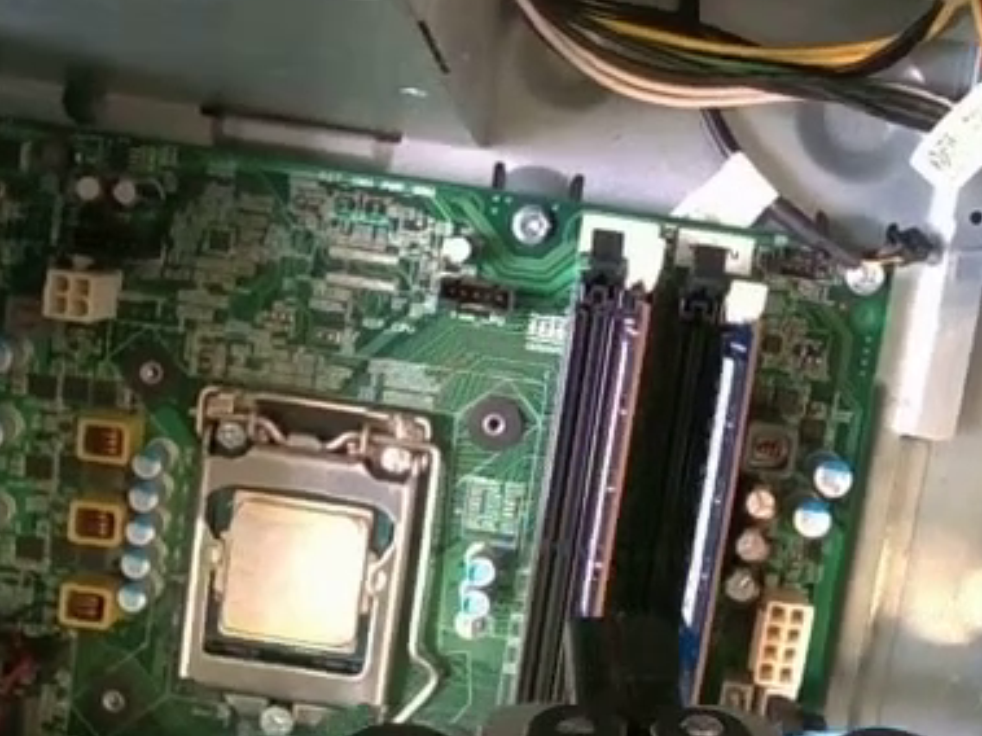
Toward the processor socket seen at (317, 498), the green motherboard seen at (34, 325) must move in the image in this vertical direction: down.
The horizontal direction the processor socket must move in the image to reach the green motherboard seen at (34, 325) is left.
